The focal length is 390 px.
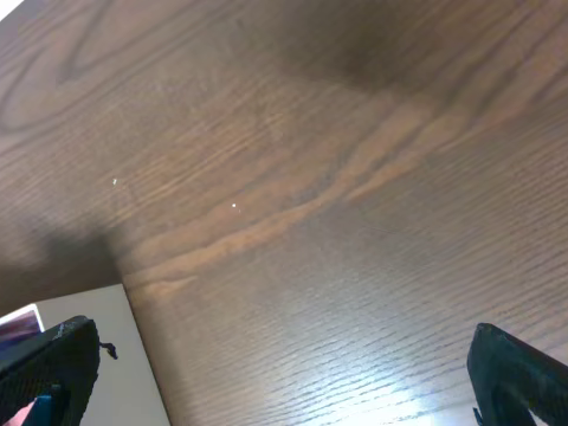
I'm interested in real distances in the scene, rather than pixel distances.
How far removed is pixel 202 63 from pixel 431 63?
0.189m

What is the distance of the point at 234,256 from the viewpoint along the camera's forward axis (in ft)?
1.057

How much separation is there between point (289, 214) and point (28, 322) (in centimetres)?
22.5

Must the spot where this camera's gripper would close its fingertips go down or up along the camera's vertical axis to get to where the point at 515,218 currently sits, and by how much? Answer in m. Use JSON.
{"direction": "up", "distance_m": 0.031}

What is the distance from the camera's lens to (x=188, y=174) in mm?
337

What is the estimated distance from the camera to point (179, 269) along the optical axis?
1.107 ft

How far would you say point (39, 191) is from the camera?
38.8cm

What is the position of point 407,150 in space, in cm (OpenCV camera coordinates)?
(9.1, -4.6, 28.4)

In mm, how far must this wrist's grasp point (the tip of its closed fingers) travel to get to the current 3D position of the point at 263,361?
234

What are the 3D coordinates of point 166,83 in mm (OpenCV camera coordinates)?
(-107, -118, 347)

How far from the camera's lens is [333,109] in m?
0.301

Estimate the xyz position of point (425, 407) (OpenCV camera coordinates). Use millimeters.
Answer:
(101, 139, 275)

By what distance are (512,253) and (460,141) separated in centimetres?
8.5

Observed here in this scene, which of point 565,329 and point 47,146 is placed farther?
point 47,146

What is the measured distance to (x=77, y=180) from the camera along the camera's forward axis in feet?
1.227

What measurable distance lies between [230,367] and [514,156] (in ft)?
0.883

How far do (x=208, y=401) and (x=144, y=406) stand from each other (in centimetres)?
5.3

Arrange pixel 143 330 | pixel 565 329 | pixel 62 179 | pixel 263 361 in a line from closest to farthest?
1. pixel 565 329
2. pixel 263 361
3. pixel 143 330
4. pixel 62 179

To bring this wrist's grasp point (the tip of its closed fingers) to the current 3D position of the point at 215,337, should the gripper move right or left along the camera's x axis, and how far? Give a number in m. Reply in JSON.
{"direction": "left", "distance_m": 0.056}

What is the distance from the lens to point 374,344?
0.287m

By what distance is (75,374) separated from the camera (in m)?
0.086

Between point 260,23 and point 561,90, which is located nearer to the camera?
point 561,90

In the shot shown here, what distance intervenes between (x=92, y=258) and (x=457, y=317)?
0.322m

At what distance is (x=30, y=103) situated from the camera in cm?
39.6

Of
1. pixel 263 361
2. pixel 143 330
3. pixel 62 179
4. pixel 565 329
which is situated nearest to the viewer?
pixel 565 329

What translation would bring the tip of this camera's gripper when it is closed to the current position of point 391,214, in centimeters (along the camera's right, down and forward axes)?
(8.1, -3.3, 19.1)

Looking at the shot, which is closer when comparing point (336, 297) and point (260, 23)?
point (336, 297)
